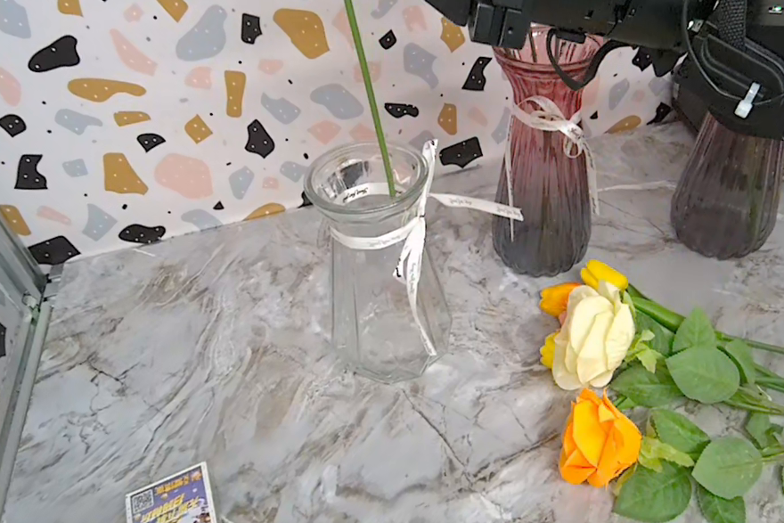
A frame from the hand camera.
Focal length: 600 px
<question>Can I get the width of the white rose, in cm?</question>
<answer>5.6</answer>
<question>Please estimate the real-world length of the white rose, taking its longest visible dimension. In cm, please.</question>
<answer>8.4</answer>
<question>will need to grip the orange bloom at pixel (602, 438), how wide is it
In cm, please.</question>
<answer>5.4</answer>
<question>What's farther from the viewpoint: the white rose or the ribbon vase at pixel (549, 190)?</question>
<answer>ribbon vase</answer>
